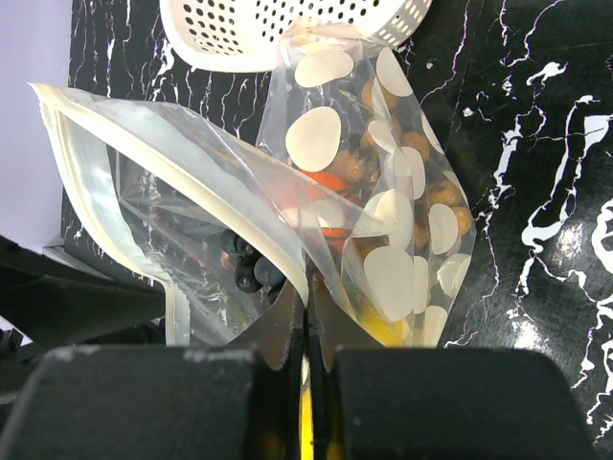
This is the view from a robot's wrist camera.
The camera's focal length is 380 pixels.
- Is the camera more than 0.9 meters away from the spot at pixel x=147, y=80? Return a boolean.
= false
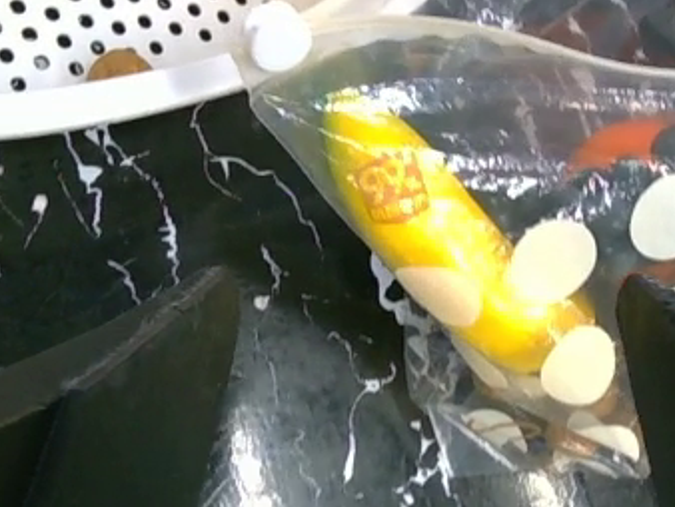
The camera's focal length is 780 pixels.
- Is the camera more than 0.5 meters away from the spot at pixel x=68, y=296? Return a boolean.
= false
